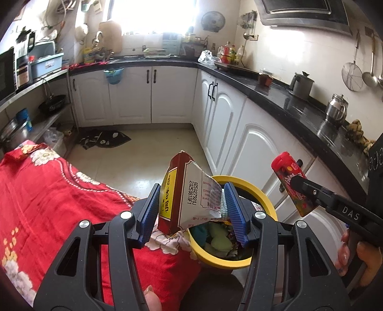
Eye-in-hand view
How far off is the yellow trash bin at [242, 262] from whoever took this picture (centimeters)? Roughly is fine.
24 cm
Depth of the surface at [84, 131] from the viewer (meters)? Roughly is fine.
1.30 m
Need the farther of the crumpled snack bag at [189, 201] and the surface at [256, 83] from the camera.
the surface at [256, 83]
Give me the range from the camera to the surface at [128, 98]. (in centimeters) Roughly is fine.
124 cm
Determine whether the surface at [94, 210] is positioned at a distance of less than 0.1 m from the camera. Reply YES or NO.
NO
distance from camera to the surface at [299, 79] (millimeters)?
612 mm
